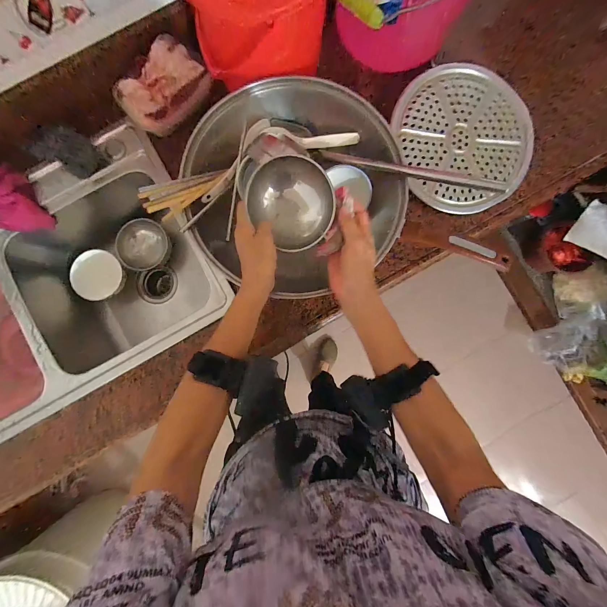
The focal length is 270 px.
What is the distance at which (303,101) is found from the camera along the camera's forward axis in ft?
1.488

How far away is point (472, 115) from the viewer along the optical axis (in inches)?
19.69

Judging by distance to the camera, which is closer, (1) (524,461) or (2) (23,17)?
(2) (23,17)

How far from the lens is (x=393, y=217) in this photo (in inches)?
16.95

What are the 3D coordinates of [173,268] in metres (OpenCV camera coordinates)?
(-0.328, -0.088, 0.688)

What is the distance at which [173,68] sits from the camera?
0.452 meters

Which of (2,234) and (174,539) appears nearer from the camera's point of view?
(174,539)

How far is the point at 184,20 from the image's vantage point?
46.6 cm

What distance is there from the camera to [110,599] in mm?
171

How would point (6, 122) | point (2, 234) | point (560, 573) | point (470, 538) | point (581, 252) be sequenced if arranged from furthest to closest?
point (581, 252) → point (2, 234) → point (6, 122) → point (470, 538) → point (560, 573)

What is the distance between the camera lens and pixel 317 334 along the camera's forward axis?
48.57 inches

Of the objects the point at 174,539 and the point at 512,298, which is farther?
the point at 512,298

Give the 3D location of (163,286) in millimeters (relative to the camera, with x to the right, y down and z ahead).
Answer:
(-385, -46, 747)

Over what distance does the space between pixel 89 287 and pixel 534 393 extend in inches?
67.15

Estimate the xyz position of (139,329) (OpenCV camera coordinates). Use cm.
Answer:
(-41.4, 6.4, 68.6)

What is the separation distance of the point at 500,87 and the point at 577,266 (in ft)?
2.686

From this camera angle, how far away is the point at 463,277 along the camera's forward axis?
1364 mm

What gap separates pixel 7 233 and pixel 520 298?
160.7cm

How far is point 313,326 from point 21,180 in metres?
0.610

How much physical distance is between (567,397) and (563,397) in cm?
1.6

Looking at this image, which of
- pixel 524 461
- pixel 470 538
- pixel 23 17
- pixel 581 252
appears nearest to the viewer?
pixel 470 538

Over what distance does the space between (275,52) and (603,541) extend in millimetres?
2087

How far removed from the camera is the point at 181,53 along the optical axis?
0.449 meters
